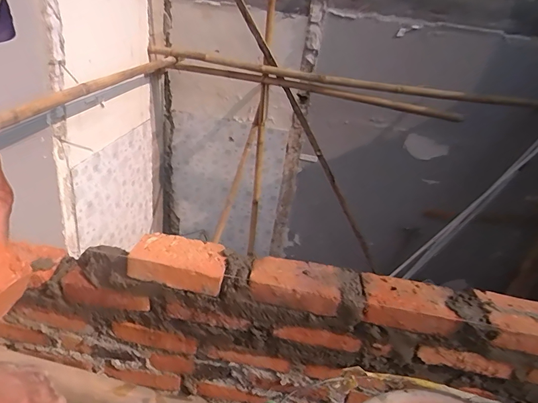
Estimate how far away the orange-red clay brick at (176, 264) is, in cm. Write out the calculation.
Edge pixels: (128, 253), (224, 272)
Actual size ≈ 16.8 cm
Apparent size = √((224 − 128)² + (272 − 253)²) = 98 px
Focal length ≈ 380 px
Depth = focal length × actual size ÷ apparent size = 380 × 16.8 ÷ 98 = 65.1 cm
